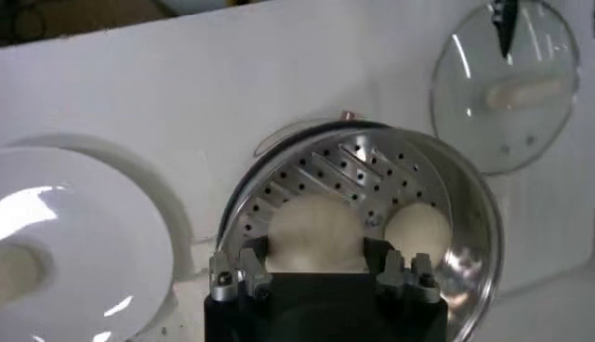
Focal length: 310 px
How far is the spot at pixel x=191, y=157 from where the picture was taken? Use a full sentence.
The spot at pixel x=191, y=157 sits 441 mm from the camera.
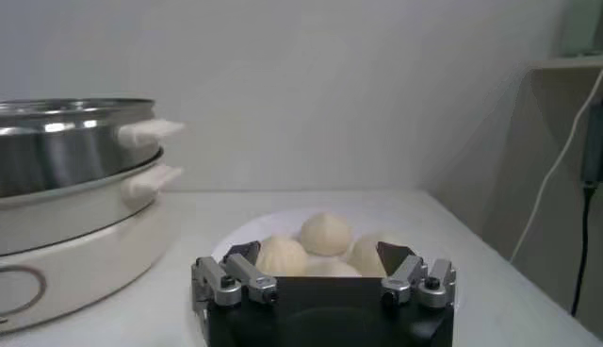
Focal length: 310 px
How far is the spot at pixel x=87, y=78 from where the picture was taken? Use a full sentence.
The spot at pixel x=87, y=78 sits 598 mm from the camera.
